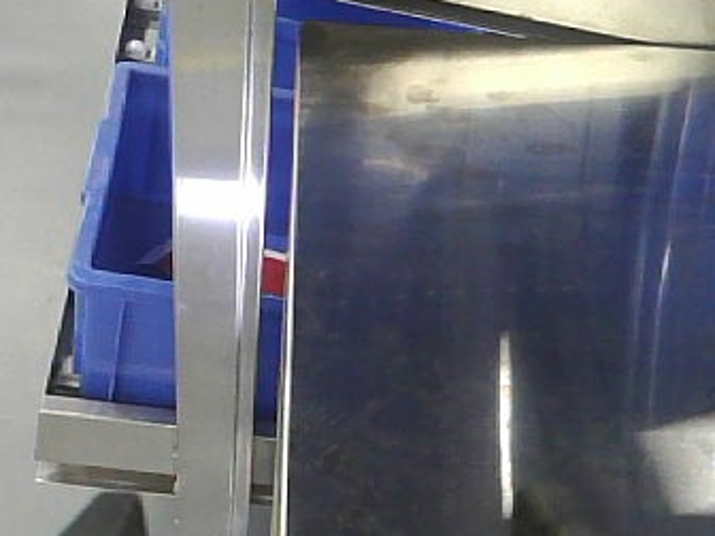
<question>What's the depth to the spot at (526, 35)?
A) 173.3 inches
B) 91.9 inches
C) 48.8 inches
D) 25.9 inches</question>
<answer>D</answer>
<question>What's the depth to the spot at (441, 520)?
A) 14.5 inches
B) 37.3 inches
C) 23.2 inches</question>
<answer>A</answer>
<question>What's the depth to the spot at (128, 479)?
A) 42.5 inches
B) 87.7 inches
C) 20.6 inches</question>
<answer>A</answer>
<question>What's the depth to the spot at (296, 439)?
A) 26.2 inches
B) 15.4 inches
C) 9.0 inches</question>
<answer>B</answer>
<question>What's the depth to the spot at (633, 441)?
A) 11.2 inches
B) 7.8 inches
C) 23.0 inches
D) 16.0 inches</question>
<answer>D</answer>
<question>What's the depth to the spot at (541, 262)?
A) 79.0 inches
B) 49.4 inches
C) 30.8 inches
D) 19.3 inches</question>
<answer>D</answer>
